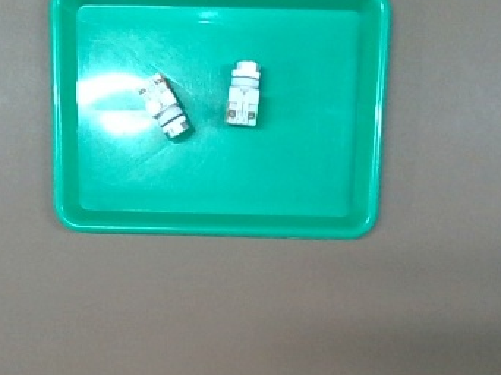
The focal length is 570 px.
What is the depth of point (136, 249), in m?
0.624
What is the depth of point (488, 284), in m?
0.628
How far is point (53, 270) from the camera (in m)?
0.628
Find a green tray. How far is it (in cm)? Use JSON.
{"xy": [296, 176], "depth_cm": 60.9}
